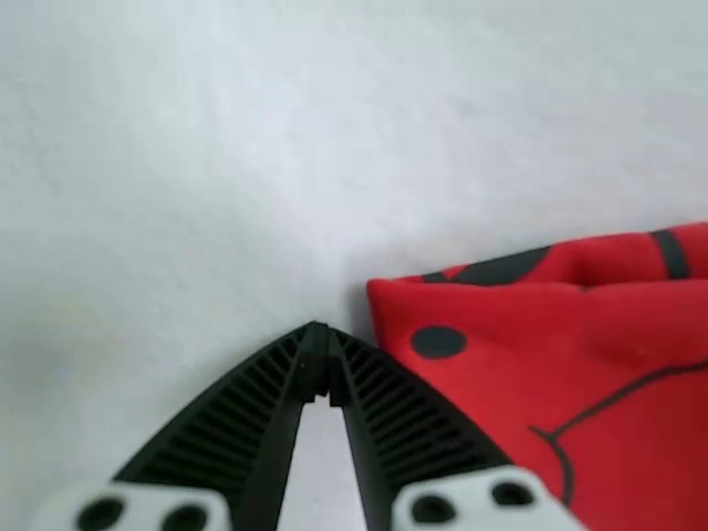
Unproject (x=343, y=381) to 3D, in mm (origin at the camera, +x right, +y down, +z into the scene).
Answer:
(0, 27, 111)

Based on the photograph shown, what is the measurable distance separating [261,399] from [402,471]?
0.031 metres

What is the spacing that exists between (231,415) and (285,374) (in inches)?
0.62

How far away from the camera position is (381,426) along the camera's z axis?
0.094m

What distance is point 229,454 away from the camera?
3.38 inches

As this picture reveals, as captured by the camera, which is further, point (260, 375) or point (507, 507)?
point (260, 375)

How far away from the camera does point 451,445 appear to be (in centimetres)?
8.8

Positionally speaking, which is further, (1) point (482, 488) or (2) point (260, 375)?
(2) point (260, 375)

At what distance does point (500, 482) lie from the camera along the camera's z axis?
7.8 centimetres

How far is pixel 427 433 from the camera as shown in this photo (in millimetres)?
92

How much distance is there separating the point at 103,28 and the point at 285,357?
0.079m

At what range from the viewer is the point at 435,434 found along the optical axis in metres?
0.091

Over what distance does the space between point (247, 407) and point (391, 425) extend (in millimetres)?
28

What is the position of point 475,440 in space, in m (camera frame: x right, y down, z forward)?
(0.023, 0.032, 0.090)

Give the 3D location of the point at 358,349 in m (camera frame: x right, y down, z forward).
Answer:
(0.004, 0.021, 0.119)

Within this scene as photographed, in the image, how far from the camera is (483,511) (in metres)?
0.073

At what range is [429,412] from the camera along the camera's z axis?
0.097 meters

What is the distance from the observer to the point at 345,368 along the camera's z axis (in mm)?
110
